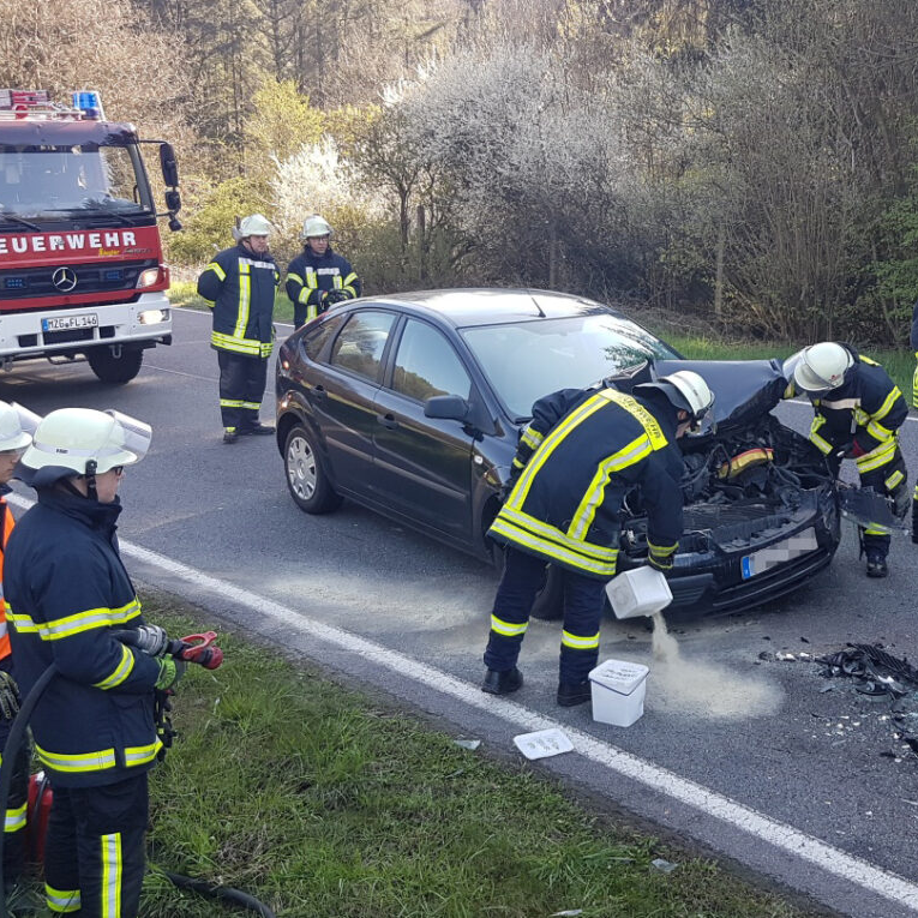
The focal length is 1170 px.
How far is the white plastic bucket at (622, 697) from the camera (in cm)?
487.5
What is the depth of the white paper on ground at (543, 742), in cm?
471.1
